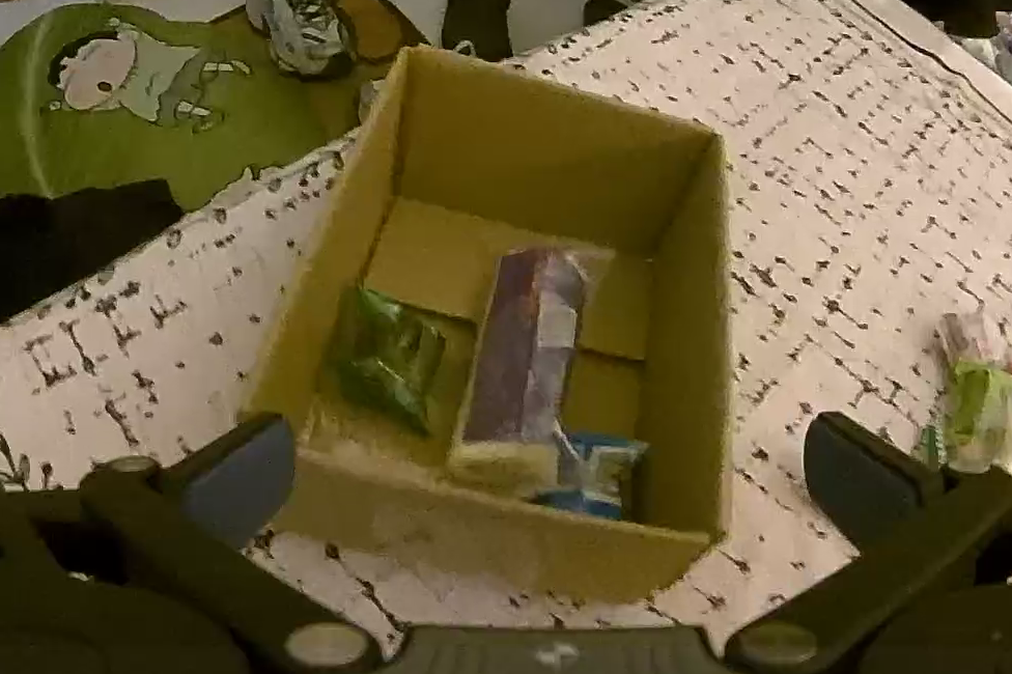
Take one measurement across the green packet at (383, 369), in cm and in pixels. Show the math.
Actual span ≈ 4.5 cm
Endpoints: (366, 406), (411, 310)
Span in the image = √((411 − 366)² + (406 − 310)²) = 106 px
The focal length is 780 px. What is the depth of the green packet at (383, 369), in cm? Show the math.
Distance from the camera = focal length × actual span ÷ span in the image = 780 × 4.5 ÷ 106 = 33.1 cm
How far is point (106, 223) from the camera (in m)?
0.792
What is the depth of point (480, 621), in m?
0.277
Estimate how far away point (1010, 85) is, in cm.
67.7
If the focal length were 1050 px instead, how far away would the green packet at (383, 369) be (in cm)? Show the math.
Distance from the camera = focal length × actual span ÷ span in the image = 1050 × 4.5 ÷ 106 = 44.6 cm
